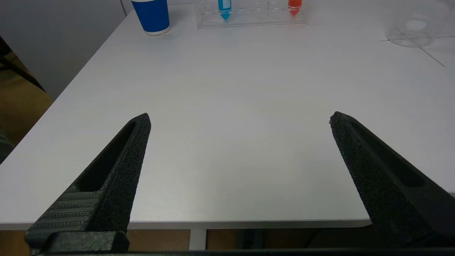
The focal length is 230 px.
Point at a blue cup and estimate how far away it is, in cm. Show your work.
Position in the image: (152, 11)
Edges: (138, 18), (168, 14)
Apparent size = sqrt((168 - 138)**2 + (18 - 14)**2) = 30 px
Physical size ~ 6.3 cm
Distance from the camera = focal length * physical size / apparent size = 230 * 6.3 / 30 = 48.3 cm
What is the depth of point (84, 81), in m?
0.400
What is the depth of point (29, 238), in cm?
6.1
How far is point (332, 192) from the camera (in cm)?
22.7
